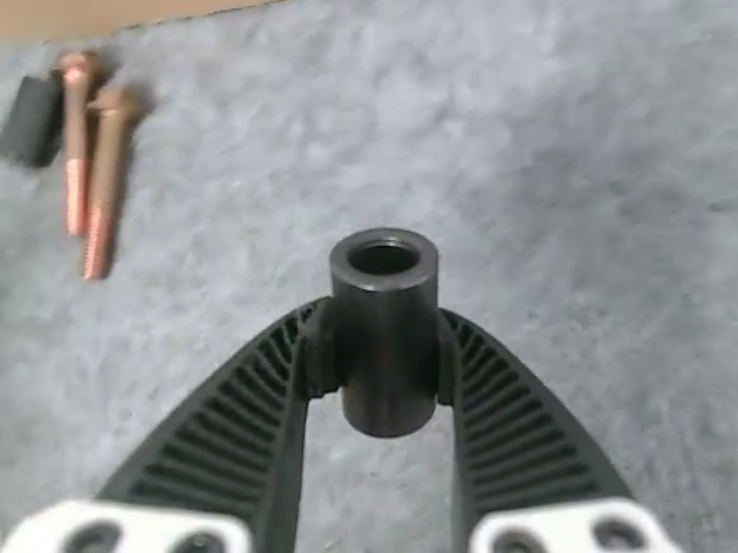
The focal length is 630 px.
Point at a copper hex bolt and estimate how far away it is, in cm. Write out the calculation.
Pixel: (116, 105)
Edges: (111, 248), (117, 88)
Size in the image = √((117 − 111)² + (248 − 88)²) = 160 px
Physical size ≈ 6.3 cm
Distance from the camera = focal length × physical size ÷ size in the image = 630 × 6.3 ÷ 160 = 24.8 cm
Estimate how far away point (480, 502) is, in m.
0.080
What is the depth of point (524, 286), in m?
0.231
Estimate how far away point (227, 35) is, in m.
0.263
